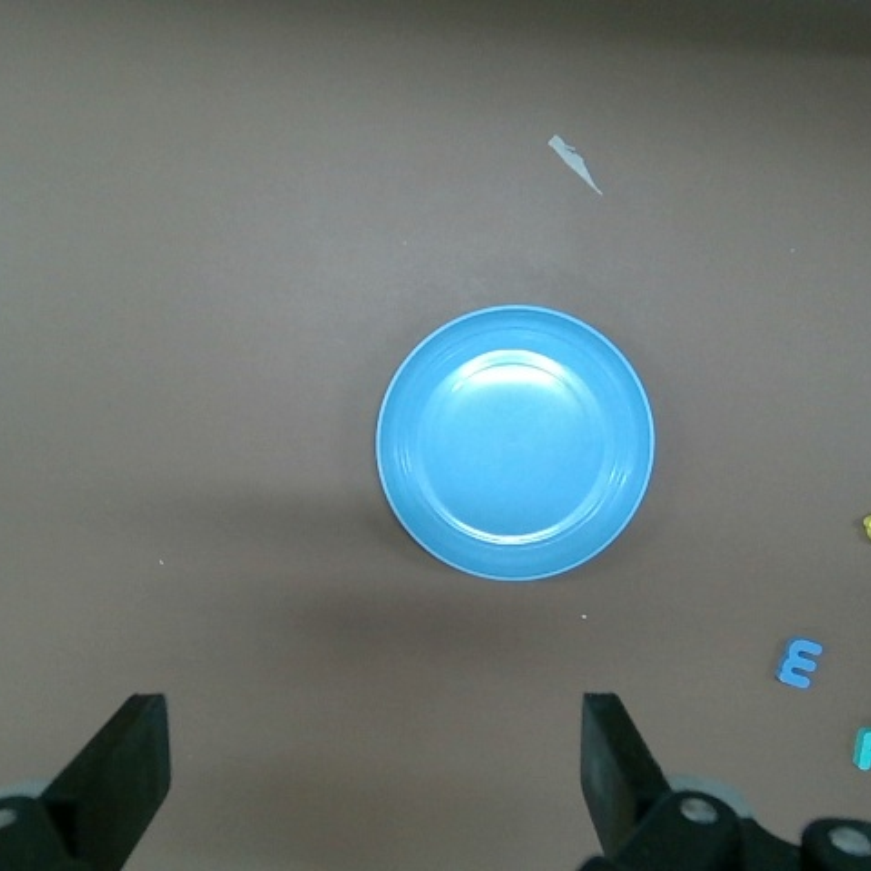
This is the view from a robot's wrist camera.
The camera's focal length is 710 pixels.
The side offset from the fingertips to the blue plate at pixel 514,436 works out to 78 mm to the right.
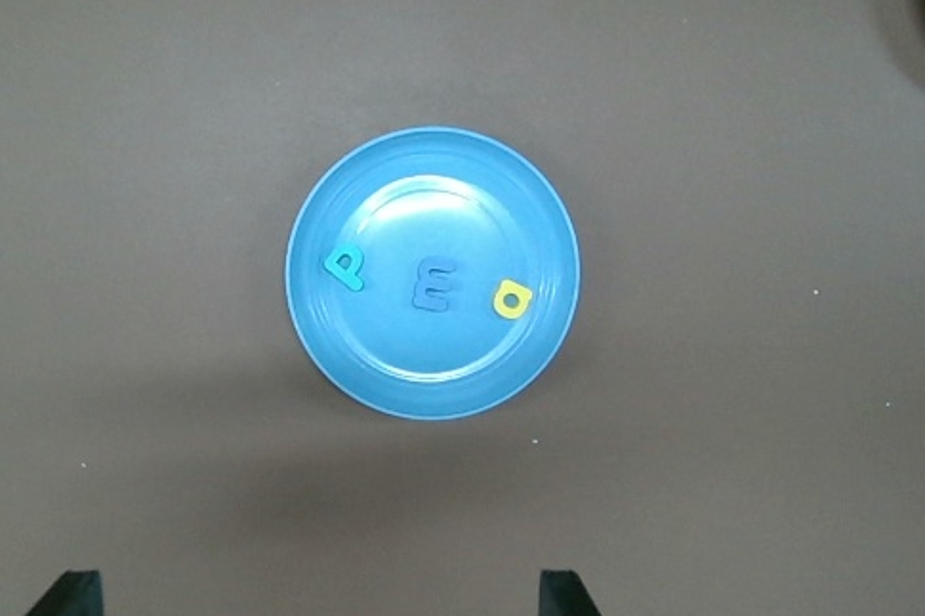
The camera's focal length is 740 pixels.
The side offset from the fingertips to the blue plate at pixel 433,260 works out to 54 mm to the right.
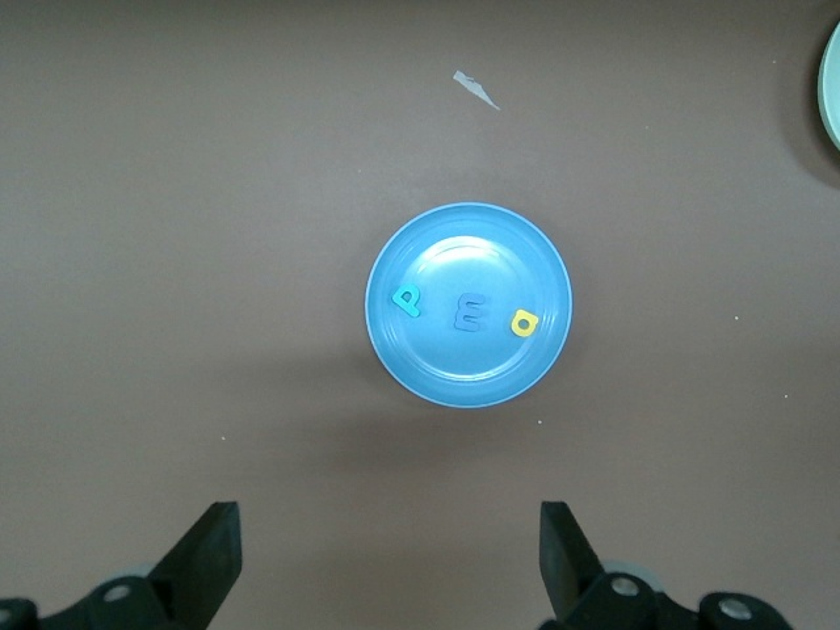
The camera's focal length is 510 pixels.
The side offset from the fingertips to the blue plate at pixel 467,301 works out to 53 mm to the right.
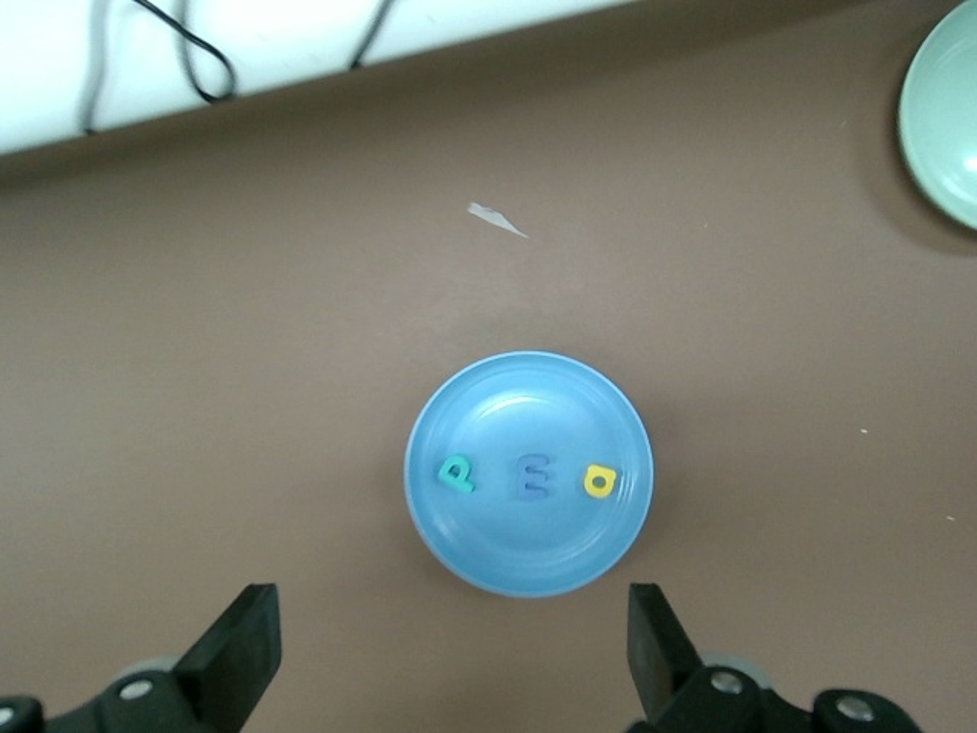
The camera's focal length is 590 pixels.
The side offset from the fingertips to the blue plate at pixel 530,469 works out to 40 mm to the right.
